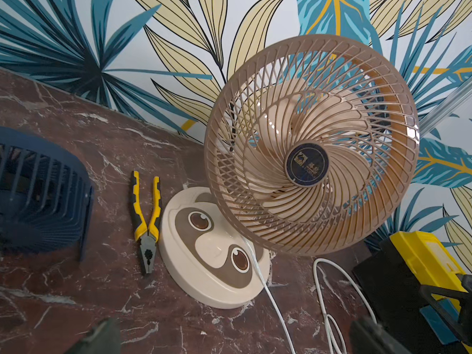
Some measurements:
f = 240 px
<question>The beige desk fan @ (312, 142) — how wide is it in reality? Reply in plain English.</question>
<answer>Looks like 22.7 centimeters.</answer>
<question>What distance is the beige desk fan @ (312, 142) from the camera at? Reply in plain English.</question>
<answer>Somewhere near 29.1 centimeters.</answer>
